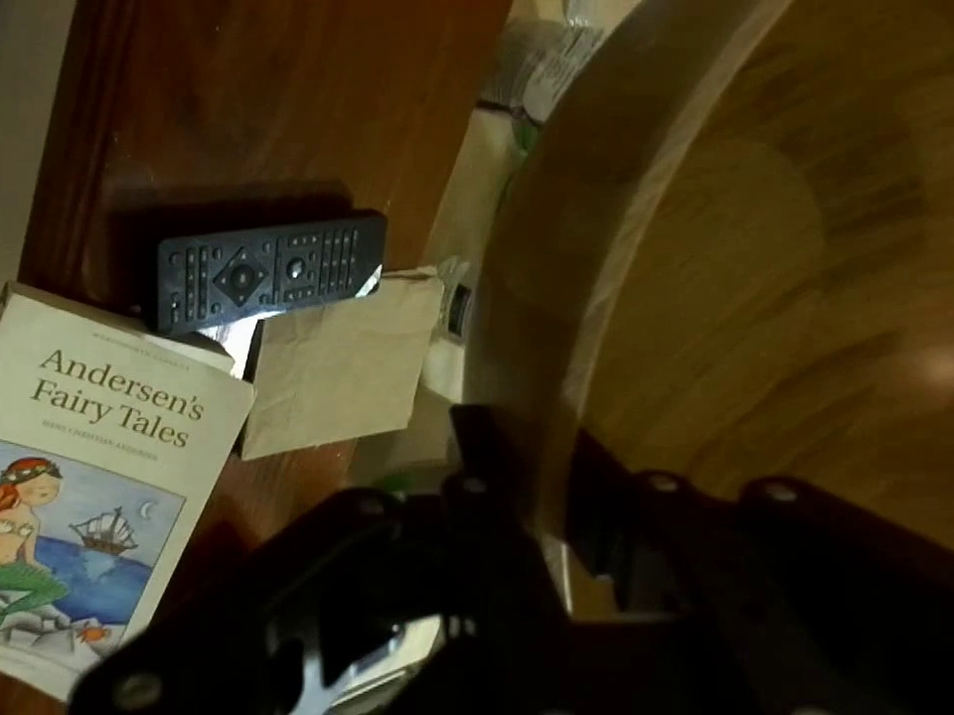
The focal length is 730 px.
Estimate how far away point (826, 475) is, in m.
0.25
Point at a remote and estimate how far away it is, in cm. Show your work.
Position in the image: (237, 274)
Opposite edges: (259, 228), (270, 313)
Apparent size = √((270 - 259)² + (313 - 228)²) = 86 px
True size ≈ 5.1 cm
Distance = focal length · true size / apparent size = 730 · 5.1 / 86 = 43.3 cm
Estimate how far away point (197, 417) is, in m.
0.39
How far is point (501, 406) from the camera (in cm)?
15.3
